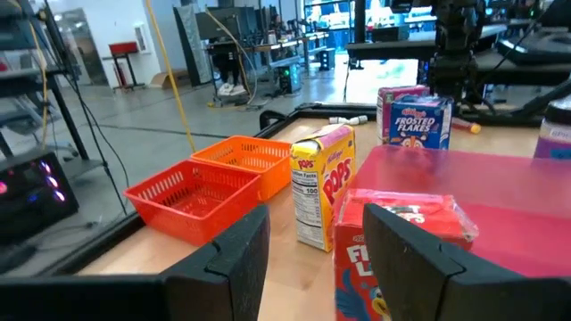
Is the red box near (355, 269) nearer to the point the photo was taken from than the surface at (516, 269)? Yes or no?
yes
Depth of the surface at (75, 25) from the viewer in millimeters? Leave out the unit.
4829
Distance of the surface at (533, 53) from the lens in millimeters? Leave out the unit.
763
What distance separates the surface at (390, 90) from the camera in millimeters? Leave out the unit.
466
